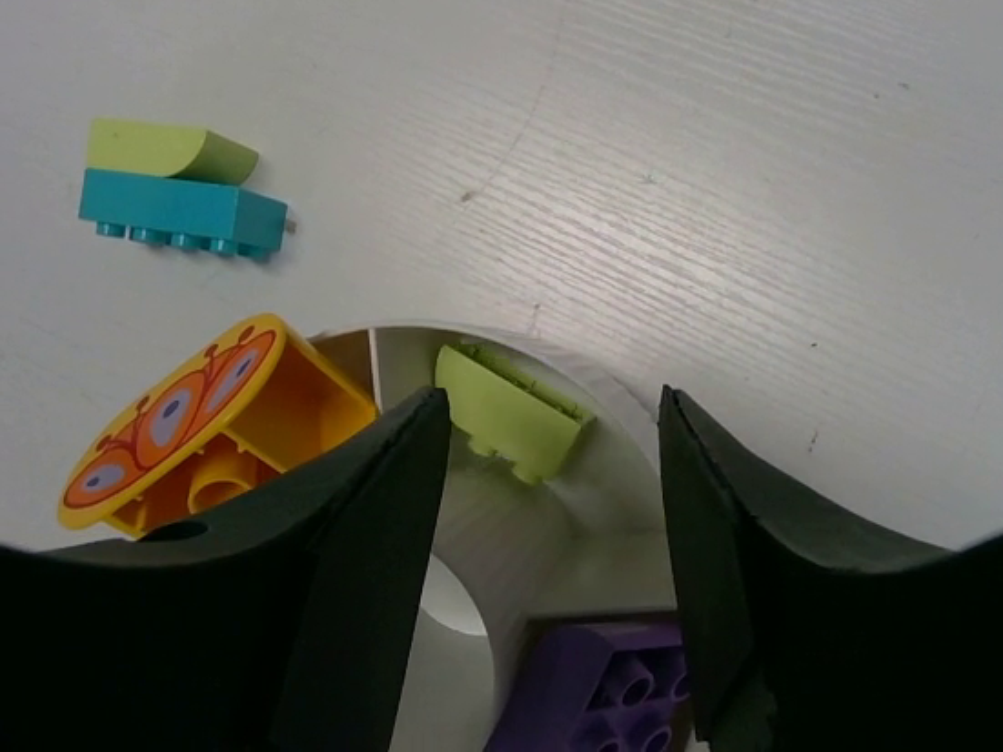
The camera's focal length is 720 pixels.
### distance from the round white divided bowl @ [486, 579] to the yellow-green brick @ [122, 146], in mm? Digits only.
221

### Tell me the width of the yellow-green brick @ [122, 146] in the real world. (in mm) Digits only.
19

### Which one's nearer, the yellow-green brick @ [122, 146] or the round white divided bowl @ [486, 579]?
round white divided bowl

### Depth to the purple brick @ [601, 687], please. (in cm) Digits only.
14.6

